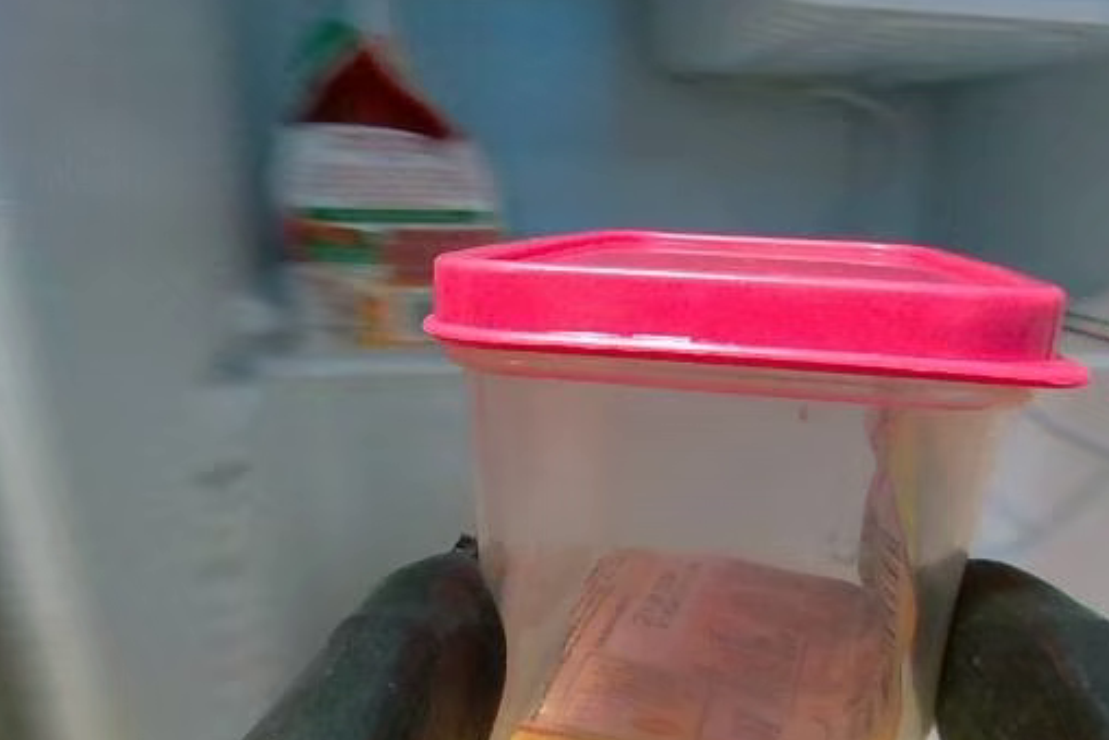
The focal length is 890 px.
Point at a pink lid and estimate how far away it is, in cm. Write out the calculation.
Location: (854, 308)
Endpoints: (438, 280), (1059, 322)
Apparent span = √((1059 − 438)² + (322 − 280)²) = 622 px
Real span ≈ 5.5 cm
Distance from the camera = focal length × real span / apparent span = 890 × 5.5 / 622 = 7.9 cm
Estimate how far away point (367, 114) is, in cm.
27.8
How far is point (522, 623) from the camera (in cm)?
10.3
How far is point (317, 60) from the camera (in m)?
0.278
